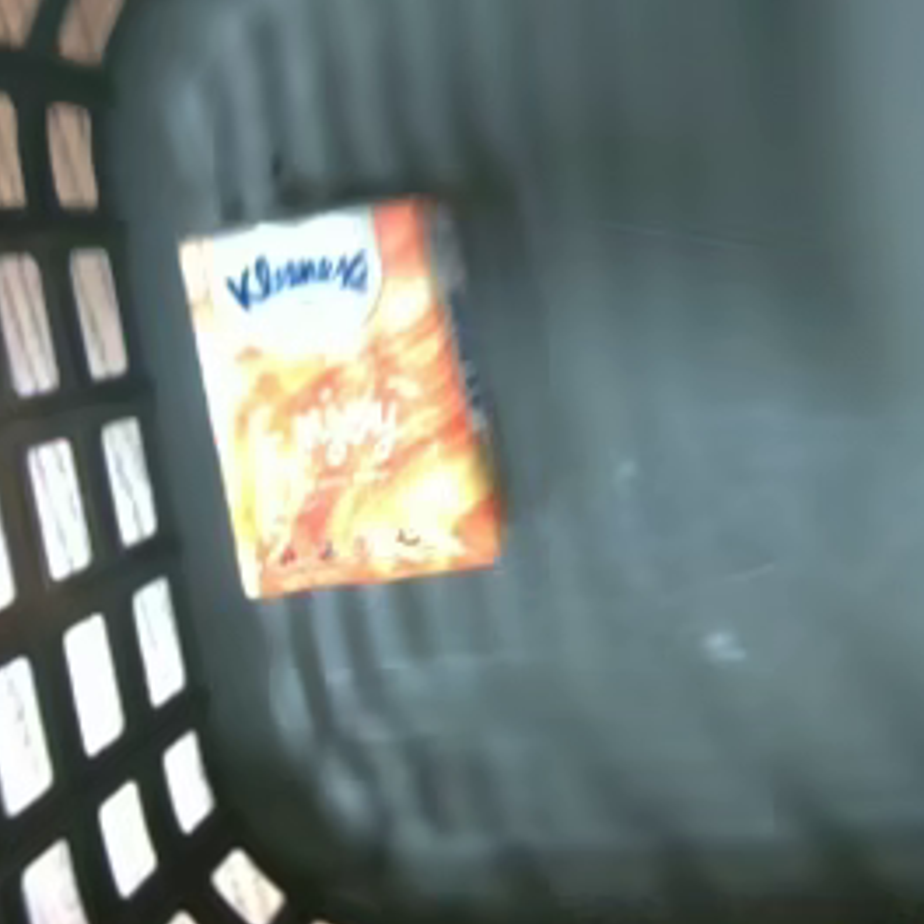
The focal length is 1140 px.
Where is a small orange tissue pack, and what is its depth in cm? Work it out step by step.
Position in the image: (351, 425)
Edge pixels: (312, 214), (374, 584)
Size in the image = sqrt((374 - 312)**2 + (584 - 214)**2) = 375 px
Physical size ~ 7.6 cm
Depth = focal length * physical size / size in the image = 1140 * 7.6 / 375 = 23.1 cm
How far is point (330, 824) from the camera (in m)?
0.271
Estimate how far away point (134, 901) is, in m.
0.074
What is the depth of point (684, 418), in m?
0.249
